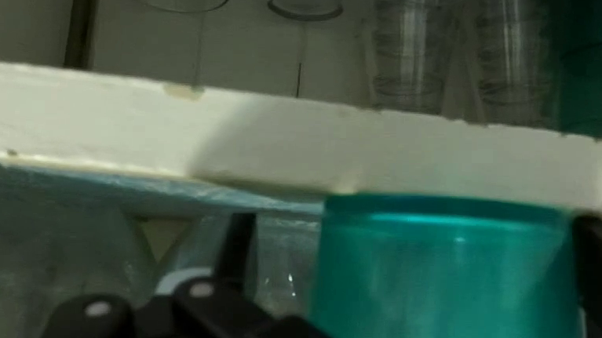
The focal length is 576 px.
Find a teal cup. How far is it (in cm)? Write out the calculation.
Position in the image: (444, 279)
Opposite edges: (314, 279), (575, 279)
Size in the image = 575 − 314 = 261 px
Actual size ≈ 6.8 cm
Distance from the camera = focal length × actual size / size in the image = 576 × 6.8 / 261 = 15.0 cm
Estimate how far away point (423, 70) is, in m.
0.432
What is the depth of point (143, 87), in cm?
13.4
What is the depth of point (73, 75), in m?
0.131
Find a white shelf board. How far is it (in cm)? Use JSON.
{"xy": [107, 121], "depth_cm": 13.2}
